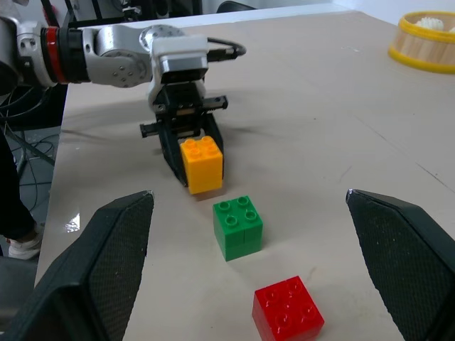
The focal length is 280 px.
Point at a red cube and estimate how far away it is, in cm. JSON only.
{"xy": [288, 311], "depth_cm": 16.3}
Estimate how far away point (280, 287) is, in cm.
17.4
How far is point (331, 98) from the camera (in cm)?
41.7
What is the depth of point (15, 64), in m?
0.268
